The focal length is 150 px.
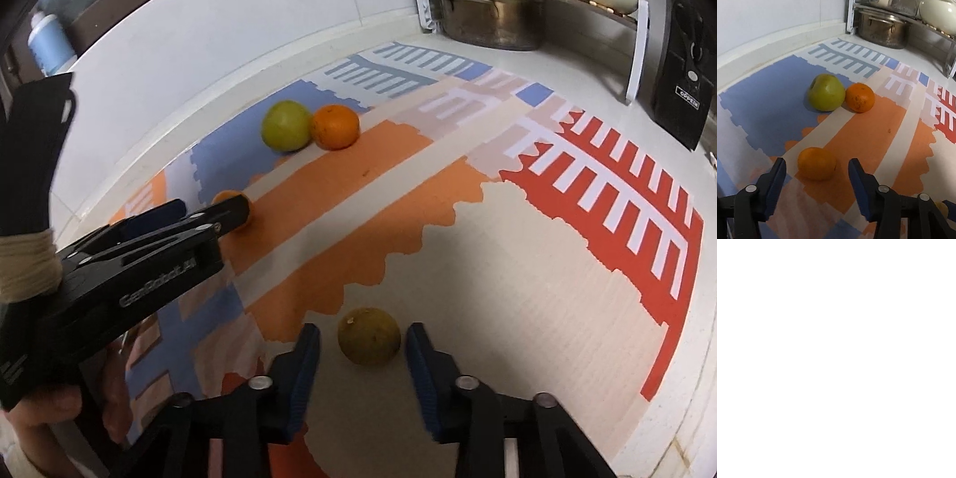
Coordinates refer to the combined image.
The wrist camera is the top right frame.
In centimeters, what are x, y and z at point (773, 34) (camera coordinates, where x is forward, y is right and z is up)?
(27.1, -13.7, 19.9)

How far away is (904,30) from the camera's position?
0.383 metres

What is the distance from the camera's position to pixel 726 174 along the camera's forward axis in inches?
4.55

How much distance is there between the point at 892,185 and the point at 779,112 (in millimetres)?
164

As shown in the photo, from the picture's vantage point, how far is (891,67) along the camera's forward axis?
12.21 inches

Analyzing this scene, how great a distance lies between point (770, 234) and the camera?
8.7 cm

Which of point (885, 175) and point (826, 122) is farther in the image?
point (826, 122)

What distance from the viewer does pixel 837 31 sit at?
43.2 centimetres

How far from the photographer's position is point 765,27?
24.3cm

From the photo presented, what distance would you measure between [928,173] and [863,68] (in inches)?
9.06

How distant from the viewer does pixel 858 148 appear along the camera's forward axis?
16.0 cm

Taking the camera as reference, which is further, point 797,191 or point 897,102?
point 897,102

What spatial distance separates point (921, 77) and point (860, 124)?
0.234m

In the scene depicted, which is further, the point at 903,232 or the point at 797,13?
the point at 797,13

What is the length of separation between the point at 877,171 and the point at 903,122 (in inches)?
3.53

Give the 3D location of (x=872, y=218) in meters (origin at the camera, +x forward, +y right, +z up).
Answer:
(0.063, 0.021, -0.052)

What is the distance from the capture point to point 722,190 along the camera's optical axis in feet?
0.336
